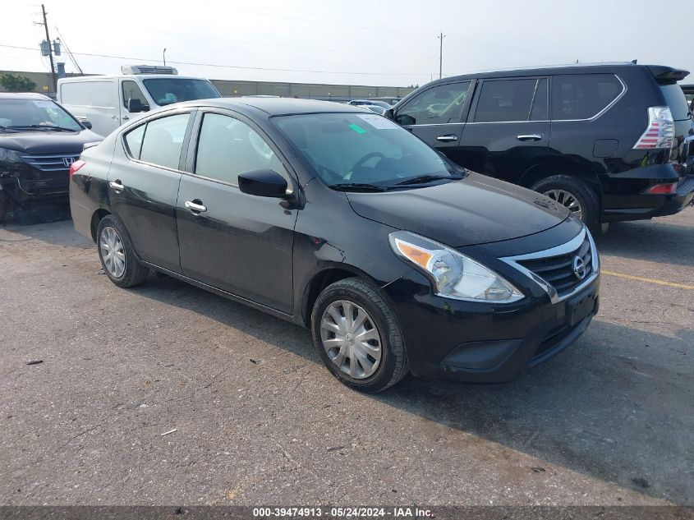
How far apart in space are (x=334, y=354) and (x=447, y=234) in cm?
100

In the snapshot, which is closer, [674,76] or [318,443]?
[318,443]

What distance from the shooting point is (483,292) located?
9.95ft

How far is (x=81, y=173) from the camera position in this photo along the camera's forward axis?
217 inches

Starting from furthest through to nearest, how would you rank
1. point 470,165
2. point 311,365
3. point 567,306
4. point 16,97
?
point 16,97
point 470,165
point 311,365
point 567,306

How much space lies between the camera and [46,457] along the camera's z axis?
292cm

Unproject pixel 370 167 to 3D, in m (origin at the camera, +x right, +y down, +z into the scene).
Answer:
(0.16, -0.63, 4.04)

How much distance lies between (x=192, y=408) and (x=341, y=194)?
4.94ft

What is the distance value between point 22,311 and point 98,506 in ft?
9.46

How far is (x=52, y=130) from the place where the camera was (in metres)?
9.14

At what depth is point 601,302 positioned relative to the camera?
4871mm

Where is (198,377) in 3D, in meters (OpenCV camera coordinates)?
(-0.93, 0.73, 3.72)

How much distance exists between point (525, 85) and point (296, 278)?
4.45 meters

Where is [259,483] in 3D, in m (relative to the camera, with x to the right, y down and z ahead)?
(-0.40, 1.01, 2.71)

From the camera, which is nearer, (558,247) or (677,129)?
(558,247)

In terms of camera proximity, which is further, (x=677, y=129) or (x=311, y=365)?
(x=677, y=129)

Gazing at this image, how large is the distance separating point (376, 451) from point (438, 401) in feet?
2.04

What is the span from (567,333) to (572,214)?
1020 millimetres

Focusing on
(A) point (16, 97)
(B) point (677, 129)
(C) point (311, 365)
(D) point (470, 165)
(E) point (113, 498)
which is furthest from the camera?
(A) point (16, 97)

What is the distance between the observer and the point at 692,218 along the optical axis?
26.7ft

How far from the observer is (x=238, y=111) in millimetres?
4234

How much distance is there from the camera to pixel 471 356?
307 cm

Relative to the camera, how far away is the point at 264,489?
8.76 ft
